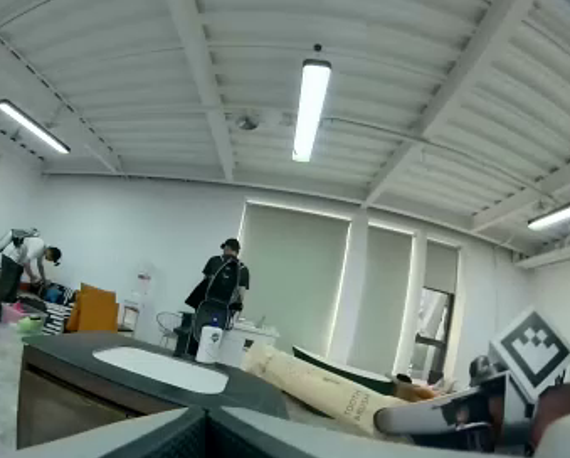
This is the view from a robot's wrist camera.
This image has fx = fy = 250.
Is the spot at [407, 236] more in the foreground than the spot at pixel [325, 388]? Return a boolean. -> false
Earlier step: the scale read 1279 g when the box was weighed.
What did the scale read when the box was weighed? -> 1279 g
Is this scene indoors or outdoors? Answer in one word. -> Indoors
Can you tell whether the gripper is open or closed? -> No, the gripper's jaws can't be made out clearly enough to tell.
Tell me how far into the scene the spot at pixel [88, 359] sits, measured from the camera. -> 0.53m
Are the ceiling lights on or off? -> The ceiling lights are on.
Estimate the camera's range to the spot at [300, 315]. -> 3.41m
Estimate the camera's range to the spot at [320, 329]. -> 3.39m
